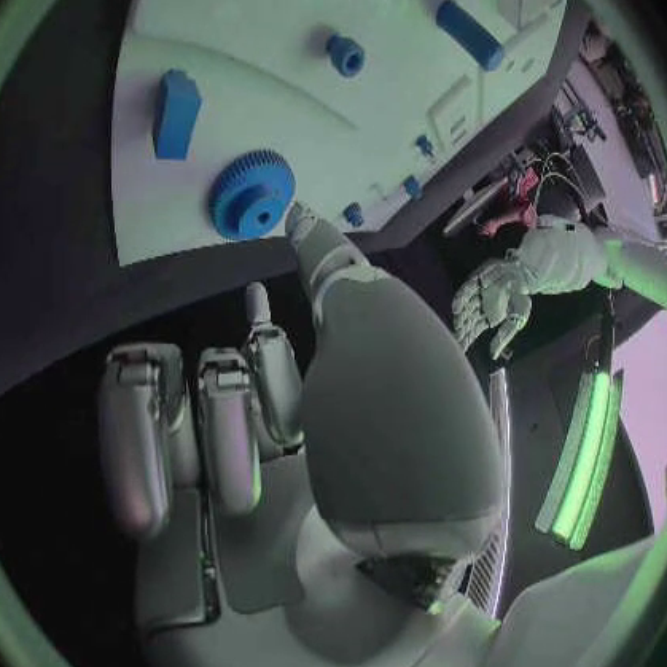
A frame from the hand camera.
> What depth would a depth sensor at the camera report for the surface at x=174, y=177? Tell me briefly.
Close to 8.2cm.
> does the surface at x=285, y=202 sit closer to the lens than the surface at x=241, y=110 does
No
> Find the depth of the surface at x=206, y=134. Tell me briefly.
It's 7.6cm away.
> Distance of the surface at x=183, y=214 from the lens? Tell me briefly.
That's 10.7cm.
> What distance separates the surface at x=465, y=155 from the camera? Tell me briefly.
Around 28.7cm.
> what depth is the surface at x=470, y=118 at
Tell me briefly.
About 17.9cm.
